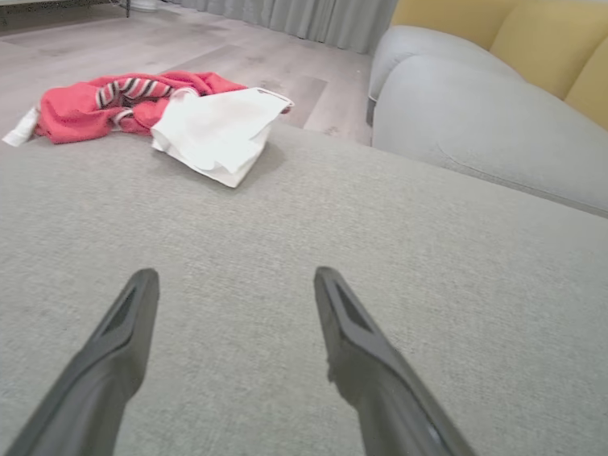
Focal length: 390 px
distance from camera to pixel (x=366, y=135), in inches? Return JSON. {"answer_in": 68.9}
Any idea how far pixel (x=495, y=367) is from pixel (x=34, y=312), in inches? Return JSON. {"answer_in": 10.2}
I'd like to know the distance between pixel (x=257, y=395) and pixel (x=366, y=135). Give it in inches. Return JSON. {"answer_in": 65.1}
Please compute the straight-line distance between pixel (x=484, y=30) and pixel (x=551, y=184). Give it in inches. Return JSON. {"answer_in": 91.5}
